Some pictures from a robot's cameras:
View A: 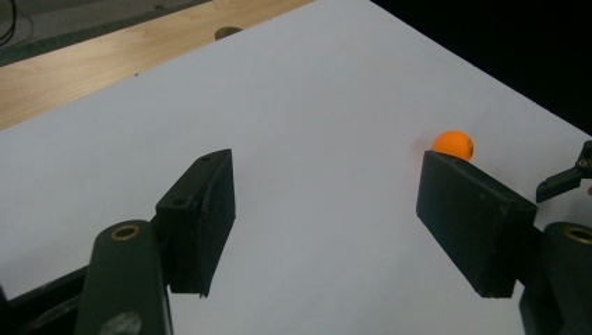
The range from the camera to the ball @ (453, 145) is 12 in.
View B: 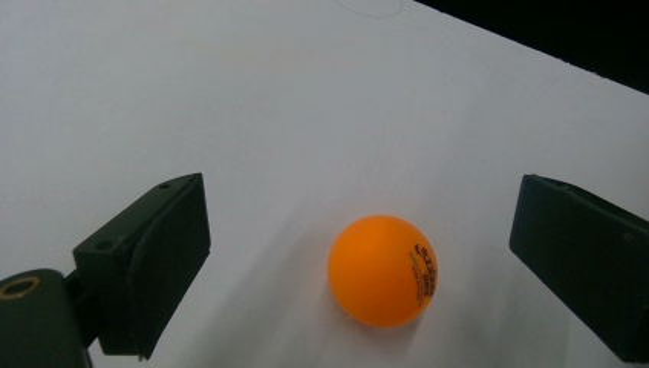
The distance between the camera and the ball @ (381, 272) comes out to 4 in.
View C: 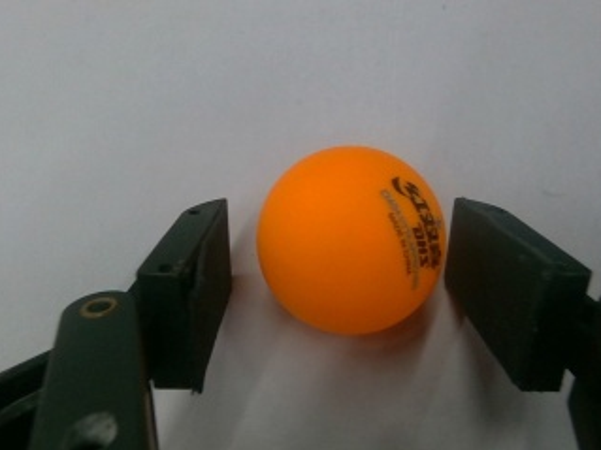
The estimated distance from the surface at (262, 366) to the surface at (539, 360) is 2 in.
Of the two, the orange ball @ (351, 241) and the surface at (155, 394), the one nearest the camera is the orange ball @ (351, 241).
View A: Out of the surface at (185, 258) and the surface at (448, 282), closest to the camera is the surface at (185, 258).
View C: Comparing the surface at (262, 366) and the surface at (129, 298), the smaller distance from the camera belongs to the surface at (129, 298).
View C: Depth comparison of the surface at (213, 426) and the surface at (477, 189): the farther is the surface at (477, 189).
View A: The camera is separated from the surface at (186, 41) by 15 in.
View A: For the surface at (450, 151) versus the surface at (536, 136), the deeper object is the surface at (536, 136).
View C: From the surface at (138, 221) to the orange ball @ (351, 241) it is 3 in.
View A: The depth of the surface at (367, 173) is 12 in.
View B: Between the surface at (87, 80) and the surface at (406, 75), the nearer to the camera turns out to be the surface at (87, 80).
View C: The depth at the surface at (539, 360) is 3 in.
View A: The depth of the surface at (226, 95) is 13 in.
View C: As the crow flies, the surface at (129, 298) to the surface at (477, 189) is 4 in.
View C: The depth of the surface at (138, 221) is 5 in.
